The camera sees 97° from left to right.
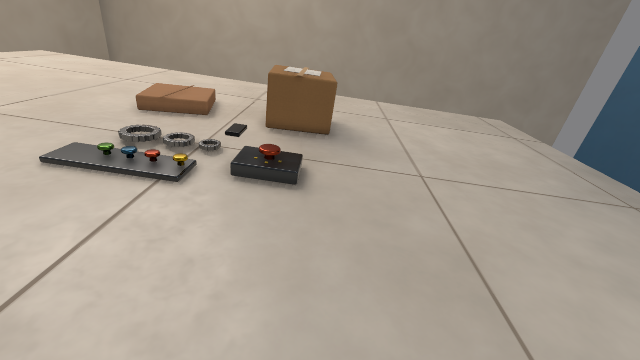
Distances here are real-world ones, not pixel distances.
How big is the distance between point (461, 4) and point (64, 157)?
3.814m

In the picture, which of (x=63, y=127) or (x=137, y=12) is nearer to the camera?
(x=63, y=127)

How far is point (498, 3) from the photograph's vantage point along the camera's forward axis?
10.257 feet

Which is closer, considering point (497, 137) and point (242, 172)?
point (242, 172)

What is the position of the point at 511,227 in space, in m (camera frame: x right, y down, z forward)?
(0.407, 0.101, 0.604)

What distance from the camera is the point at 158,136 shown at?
740 millimetres

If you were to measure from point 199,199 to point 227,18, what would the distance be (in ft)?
11.470

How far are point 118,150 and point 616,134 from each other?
5.921ft

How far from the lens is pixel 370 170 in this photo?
2.515 ft

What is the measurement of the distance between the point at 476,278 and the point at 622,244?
0.426 metres

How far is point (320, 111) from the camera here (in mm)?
940

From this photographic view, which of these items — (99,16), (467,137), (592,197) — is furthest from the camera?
(99,16)

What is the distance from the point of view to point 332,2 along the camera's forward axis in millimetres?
3201

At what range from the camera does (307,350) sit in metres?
0.312

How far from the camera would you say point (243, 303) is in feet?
1.156

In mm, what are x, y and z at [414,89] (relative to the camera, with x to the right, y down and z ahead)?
(1189, -1138, 3578)

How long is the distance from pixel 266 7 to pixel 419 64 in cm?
191.6

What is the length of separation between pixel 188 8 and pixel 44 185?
3.587 metres

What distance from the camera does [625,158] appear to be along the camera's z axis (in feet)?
3.795

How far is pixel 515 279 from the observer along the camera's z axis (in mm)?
461

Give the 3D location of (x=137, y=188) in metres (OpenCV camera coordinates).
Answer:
(-0.346, 0.016, 0.540)

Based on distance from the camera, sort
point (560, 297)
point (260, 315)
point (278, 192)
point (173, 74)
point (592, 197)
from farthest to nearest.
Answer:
1. point (173, 74)
2. point (592, 197)
3. point (278, 192)
4. point (560, 297)
5. point (260, 315)

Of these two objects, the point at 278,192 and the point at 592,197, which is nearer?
the point at 278,192
